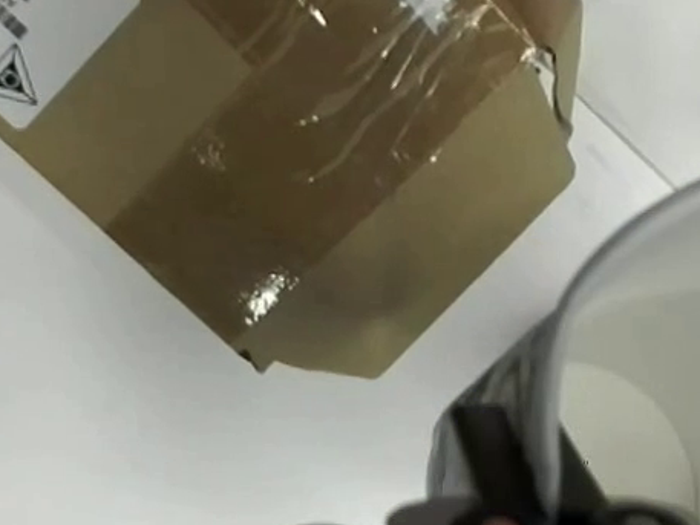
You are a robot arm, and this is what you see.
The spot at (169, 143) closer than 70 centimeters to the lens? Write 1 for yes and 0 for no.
1
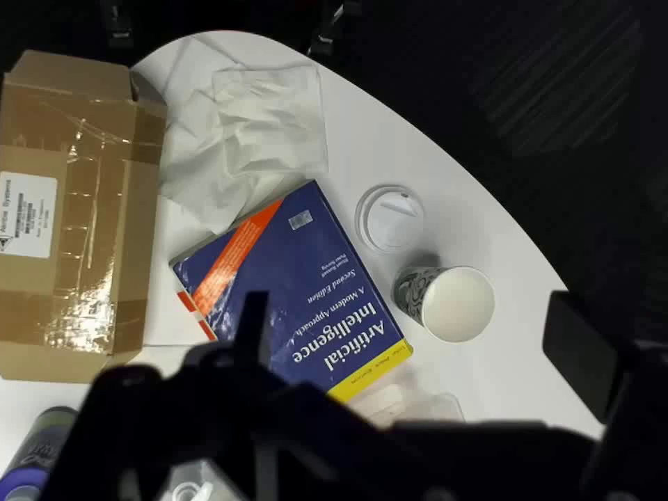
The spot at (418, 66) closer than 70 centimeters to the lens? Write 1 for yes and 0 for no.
0
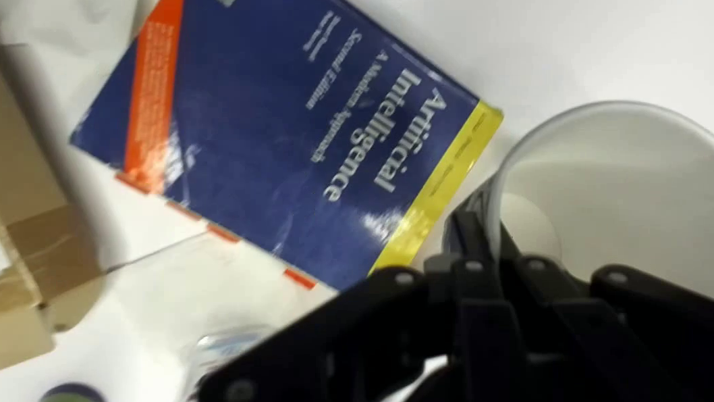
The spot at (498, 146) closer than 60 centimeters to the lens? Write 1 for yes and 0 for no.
1
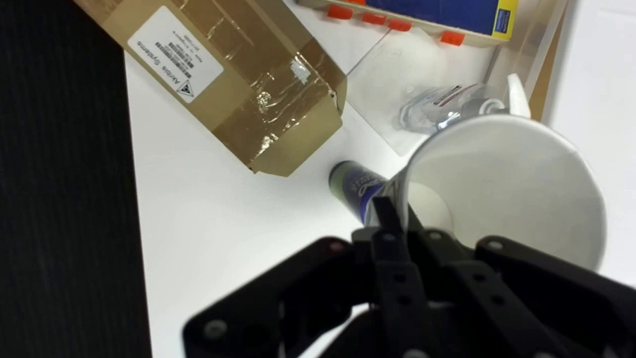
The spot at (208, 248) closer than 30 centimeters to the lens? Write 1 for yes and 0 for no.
0
